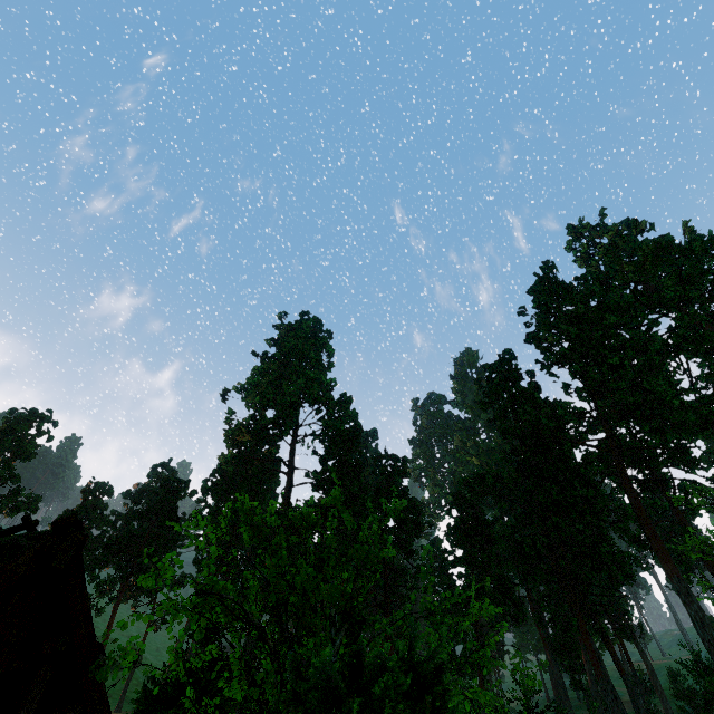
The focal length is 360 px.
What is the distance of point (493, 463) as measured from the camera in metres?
66.3

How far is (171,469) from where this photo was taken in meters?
61.0

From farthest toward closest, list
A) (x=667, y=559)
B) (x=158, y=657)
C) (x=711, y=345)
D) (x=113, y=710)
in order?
(x=158, y=657), (x=113, y=710), (x=711, y=345), (x=667, y=559)

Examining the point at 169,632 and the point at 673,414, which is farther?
the point at 673,414

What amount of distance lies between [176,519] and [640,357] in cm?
5380

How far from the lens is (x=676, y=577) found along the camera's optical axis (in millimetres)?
24281

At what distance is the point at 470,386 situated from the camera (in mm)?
78812

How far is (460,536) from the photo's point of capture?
3747 cm

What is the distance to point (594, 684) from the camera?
39.8 metres

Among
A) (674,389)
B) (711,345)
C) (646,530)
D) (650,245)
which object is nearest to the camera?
(646,530)

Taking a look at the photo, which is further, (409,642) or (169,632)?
(169,632)

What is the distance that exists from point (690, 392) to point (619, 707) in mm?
22950

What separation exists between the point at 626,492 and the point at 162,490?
50723 millimetres

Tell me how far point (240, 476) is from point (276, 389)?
13893mm

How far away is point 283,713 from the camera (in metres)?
2.39

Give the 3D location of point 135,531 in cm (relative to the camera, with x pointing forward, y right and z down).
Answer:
(4228, -2623, 2068)

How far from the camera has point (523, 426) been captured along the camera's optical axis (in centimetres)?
3681

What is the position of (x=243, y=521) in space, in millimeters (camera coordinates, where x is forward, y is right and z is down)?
(7527, -2388, 3470)

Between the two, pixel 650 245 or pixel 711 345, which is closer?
pixel 711 345

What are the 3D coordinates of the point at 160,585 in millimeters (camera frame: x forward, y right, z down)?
(5746, -3169, 3672)

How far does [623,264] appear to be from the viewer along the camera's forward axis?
3466 cm

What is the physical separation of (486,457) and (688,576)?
29.6 metres

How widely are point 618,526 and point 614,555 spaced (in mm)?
2689
